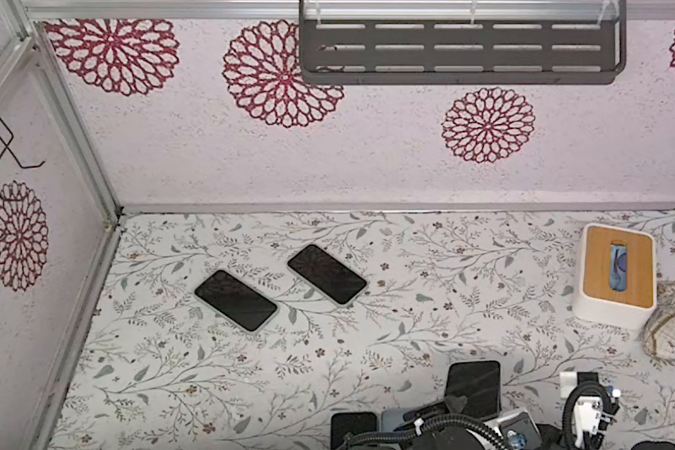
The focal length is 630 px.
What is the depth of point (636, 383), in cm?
99.9
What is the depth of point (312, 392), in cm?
98.5
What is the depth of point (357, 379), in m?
1.002
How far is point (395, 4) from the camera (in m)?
0.929
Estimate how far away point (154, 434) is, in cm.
93.7
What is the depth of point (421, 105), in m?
1.108
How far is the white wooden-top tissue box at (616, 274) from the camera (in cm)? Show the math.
Physical size ≈ 14.4 cm
Opposite edges: (574, 274), (657, 274)
Apparent size = 657 − 574 = 83 px
Depth = focal length × physical size ÷ apparent size = 630 × 14.4 ÷ 83 = 109.3 cm
